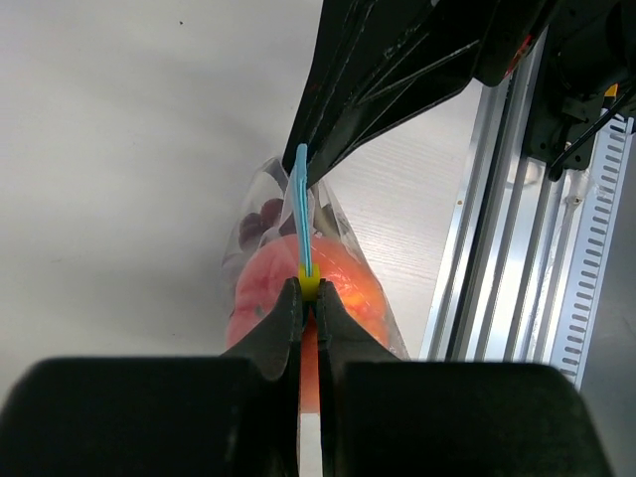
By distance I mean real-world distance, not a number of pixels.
Query: I'm wondering how far point (497, 433) is from point (216, 20). No need to be exact. Use a full sentence.
Result: The actual distance between point (216, 20) and point (497, 433) is close to 0.38m.
Query: Between point (364, 322) and point (322, 323), how far is it? No need to be exact. Use a full sentence.
Result: The vector from point (322, 323) to point (364, 322) has a length of 0.07m.
Query: If you measured from the camera, how much farther would point (213, 162) be than point (364, 322)? No need to be exact. Use a full sentence.
Result: Compared with point (364, 322), point (213, 162) is farther from the lens by 0.16m.
Query: Give me the range from the camera to point (474, 301). No need to be exact. Use a full sentence.
Result: Relative to the camera, point (474, 301) sits at a depth of 0.37m.
